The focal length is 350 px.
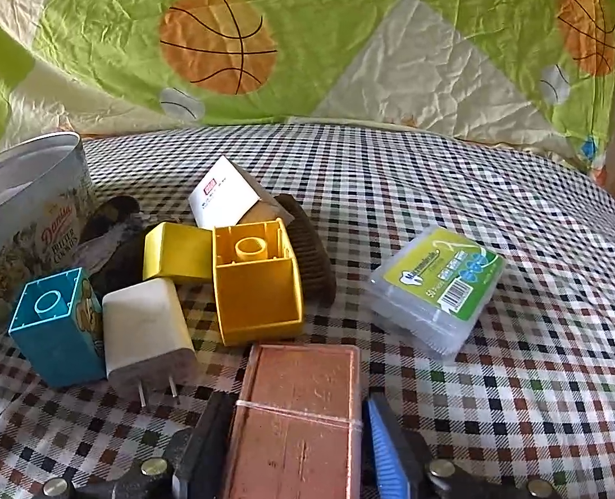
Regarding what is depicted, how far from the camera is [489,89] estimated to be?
406mm

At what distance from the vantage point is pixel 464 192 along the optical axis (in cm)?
30.6

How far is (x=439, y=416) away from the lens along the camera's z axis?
117 mm

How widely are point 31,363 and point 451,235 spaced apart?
0.22 m

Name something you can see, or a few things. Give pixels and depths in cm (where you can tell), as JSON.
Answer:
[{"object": "copper-coloured flat case", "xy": [295, 431], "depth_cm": 9.4}, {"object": "checked worktop", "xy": [545, 431], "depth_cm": 10.6}, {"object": "clear floss-pick box", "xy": [438, 290]}, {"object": "white charger plug", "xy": [146, 335], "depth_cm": 12.2}]

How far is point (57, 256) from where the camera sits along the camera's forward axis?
0.587ft

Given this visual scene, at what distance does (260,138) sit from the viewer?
409 mm

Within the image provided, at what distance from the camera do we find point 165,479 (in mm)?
60

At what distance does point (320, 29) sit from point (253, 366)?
16.60 inches

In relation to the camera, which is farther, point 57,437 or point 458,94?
point 458,94

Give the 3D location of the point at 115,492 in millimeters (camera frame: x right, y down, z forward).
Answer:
(-41, 49, 51)

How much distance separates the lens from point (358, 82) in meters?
0.42

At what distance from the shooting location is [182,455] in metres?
0.07

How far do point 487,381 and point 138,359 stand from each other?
14.7 cm

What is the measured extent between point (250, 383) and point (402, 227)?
0.552 feet

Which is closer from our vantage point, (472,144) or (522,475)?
(522,475)

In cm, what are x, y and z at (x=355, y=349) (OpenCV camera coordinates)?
(1.8, 3.6, 12.2)

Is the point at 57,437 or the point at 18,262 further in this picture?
the point at 18,262
